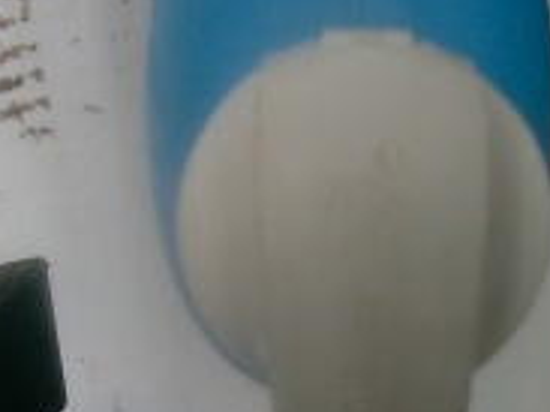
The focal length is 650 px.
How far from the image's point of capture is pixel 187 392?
313 millimetres

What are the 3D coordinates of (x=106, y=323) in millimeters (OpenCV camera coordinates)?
(-78, 55, 307)

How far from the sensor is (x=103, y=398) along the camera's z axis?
0.32m

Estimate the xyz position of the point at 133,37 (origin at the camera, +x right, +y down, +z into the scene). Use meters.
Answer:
(-0.057, -0.067, 0.273)

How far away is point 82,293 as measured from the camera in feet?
1.00

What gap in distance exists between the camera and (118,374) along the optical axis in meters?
0.31

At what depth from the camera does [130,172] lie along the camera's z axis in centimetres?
28.8

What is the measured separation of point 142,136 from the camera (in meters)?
0.28

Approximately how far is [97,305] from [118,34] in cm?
12.1

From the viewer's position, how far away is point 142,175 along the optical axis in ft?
0.95

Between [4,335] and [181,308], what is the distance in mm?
224

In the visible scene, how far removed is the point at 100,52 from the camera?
0.28 metres

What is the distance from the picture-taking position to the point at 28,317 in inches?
3.44

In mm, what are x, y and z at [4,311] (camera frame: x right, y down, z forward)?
(-33, 13, 82)
